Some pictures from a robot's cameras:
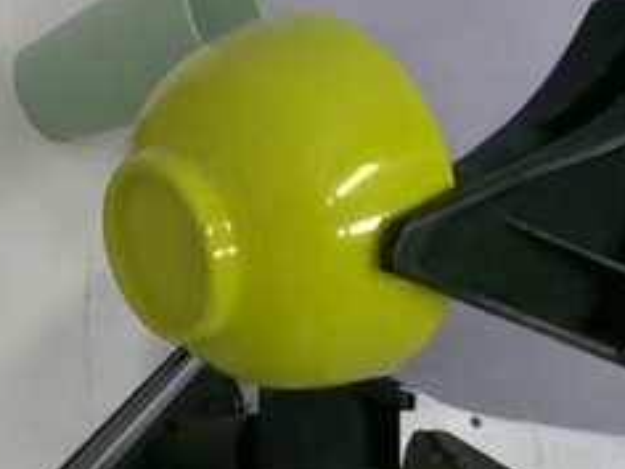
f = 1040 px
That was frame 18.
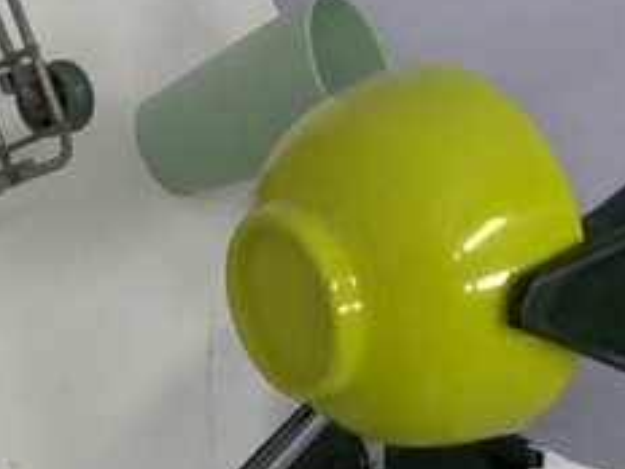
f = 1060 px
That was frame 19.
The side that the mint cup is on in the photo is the left.
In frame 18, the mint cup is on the left.
